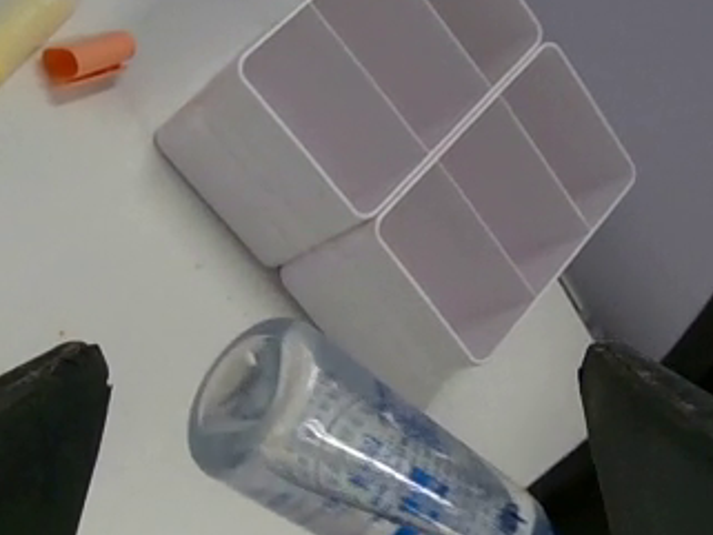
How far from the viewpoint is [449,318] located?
455 millimetres

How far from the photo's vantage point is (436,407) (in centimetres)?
50.4

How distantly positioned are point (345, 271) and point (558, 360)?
10.12 inches

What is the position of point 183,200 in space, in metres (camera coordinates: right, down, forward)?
(-0.084, -0.032, 0.422)

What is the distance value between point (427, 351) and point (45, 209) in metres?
0.190

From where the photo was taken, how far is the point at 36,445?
0.121 meters

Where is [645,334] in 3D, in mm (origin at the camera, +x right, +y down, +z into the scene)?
(239, 55, 715)

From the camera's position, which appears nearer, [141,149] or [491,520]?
[491,520]

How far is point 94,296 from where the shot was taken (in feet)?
1.209

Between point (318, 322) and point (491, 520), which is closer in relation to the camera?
point (491, 520)

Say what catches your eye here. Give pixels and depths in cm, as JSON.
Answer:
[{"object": "joined white plastic boxes", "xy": [240, 174], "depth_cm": 41.0}, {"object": "yellow tube", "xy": [3, 34], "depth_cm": 36.8}]

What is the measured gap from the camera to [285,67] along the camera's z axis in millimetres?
418

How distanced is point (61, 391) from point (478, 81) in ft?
1.145

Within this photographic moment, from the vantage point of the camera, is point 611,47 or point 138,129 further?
point 611,47

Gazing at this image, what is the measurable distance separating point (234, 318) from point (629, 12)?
39.0cm

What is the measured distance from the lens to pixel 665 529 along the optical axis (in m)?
0.108

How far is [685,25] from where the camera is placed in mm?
608

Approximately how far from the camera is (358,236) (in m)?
0.406
